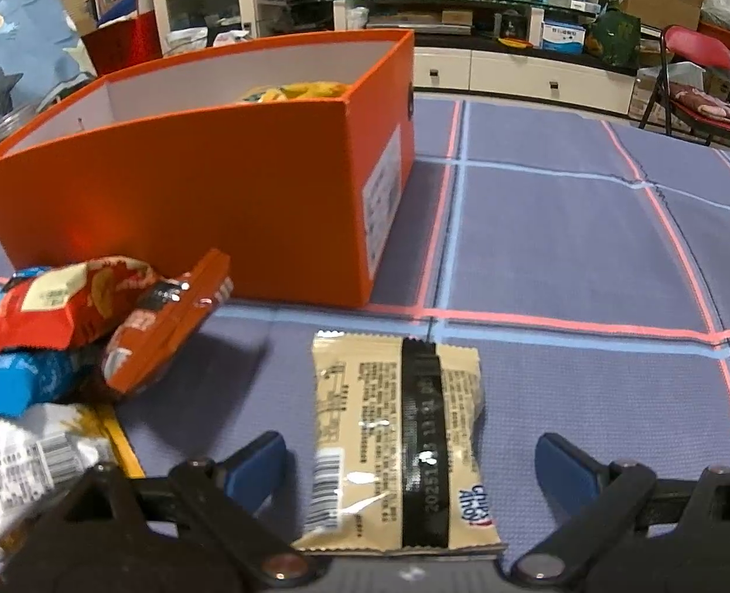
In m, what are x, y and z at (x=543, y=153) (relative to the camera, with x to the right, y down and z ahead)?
(0.147, -0.125, 0.335)

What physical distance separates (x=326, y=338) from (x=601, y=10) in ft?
5.261

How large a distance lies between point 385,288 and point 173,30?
1.903 meters

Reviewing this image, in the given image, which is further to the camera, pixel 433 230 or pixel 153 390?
pixel 433 230

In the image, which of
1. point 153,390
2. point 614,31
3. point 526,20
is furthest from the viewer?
point 526,20

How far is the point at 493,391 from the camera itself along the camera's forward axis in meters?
0.171

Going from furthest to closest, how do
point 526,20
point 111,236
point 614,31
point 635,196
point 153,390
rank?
point 526,20 → point 614,31 → point 635,196 → point 111,236 → point 153,390

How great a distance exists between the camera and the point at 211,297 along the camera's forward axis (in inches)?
6.29

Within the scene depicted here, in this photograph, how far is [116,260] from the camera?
0.637 feet

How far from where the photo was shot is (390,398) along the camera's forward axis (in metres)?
0.149

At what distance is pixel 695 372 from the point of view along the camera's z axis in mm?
164

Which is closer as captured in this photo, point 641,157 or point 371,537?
point 371,537

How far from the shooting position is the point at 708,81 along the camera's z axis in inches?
40.79

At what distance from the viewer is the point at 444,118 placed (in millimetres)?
394

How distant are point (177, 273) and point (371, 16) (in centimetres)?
152.1

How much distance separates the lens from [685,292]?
20.4 cm

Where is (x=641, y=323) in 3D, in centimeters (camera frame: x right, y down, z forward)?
(14.0, 1.1, 19.0)

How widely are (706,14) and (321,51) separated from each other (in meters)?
1.665

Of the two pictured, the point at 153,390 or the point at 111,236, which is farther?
the point at 111,236

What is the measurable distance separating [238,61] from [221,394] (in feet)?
0.837

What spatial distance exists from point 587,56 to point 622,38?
14.7cm

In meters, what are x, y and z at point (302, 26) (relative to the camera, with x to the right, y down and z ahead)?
(-0.280, -1.088, 1.504)

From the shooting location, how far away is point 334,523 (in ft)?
0.392
